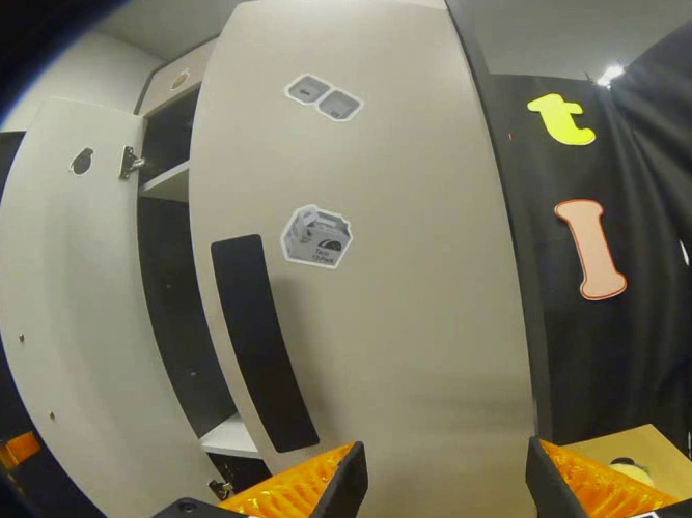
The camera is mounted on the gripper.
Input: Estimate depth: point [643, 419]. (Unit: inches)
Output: 20.6 in
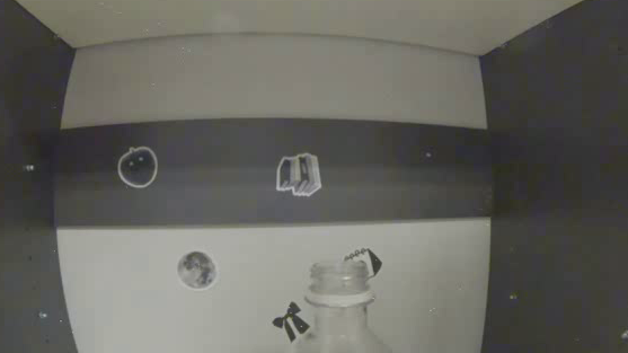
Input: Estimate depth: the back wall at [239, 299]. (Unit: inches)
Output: 14.8 in
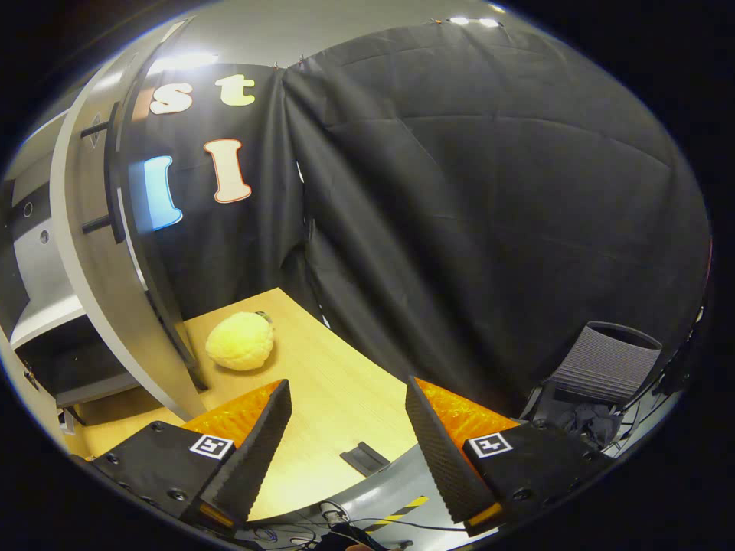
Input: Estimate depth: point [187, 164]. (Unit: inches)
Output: 22.7 in
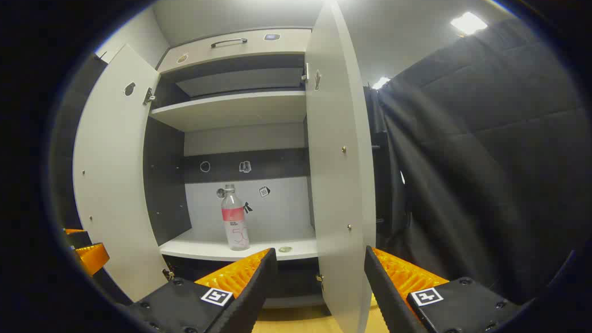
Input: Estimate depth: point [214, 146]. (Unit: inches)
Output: 27.4 in
